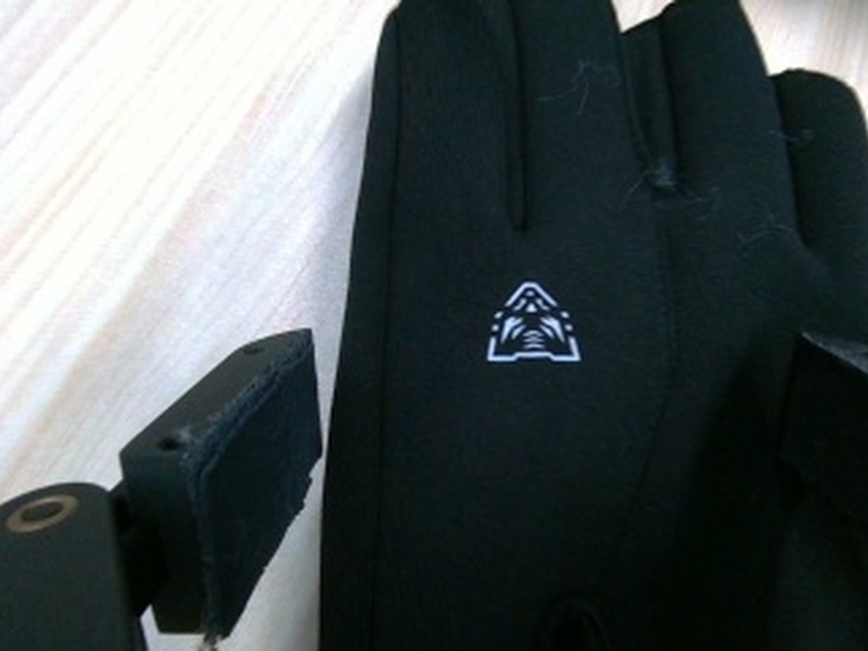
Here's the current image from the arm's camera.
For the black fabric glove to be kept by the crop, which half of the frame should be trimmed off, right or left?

Left.

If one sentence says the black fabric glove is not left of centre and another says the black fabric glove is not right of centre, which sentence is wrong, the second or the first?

The second.

